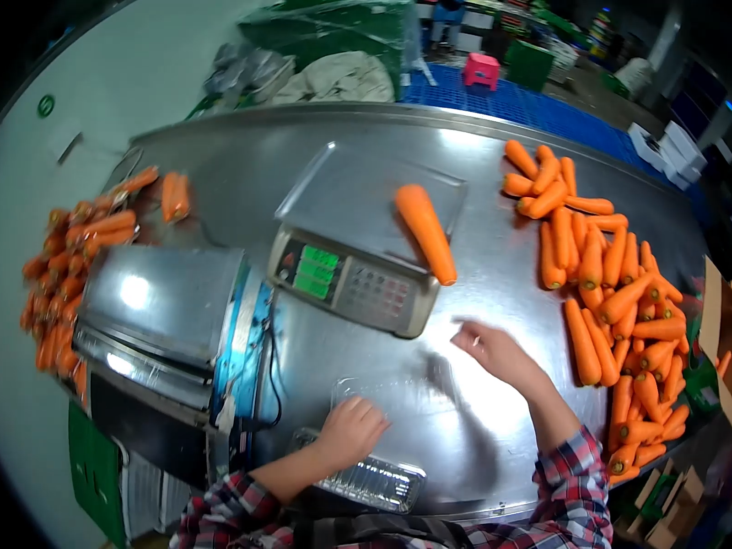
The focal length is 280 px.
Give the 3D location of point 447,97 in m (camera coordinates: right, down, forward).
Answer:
(0.619, -1.422, 1.857)

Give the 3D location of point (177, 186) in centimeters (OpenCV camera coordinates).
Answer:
(-55.4, -25.2, 65.8)

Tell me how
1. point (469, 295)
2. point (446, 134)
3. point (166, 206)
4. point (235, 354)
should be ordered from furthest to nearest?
point (446, 134) → point (166, 206) → point (469, 295) → point (235, 354)

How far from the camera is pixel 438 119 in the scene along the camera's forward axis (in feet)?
2.58

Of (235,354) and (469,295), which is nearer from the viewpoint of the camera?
(235,354)

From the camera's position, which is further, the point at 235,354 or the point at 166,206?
the point at 166,206

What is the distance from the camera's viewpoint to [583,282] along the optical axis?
1.604ft

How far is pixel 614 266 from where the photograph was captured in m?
0.46

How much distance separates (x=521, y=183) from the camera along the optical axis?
2.004 ft

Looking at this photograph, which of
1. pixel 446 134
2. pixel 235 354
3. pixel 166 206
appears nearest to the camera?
pixel 235 354

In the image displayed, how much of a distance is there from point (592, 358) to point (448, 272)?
38.8 cm

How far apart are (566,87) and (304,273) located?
307.8cm

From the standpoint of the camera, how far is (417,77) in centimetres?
193.7

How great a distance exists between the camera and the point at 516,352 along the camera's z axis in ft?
1.01

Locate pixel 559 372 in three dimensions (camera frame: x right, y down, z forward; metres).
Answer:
(0.406, 0.209, 0.466)

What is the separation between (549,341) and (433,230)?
35.8cm

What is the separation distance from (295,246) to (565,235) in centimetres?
59.9

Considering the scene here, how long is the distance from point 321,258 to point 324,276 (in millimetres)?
35

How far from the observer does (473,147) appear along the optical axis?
0.72m

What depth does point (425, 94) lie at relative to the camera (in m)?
1.85

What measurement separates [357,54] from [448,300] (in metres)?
1.61

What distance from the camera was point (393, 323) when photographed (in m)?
0.51

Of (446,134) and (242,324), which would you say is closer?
(242,324)
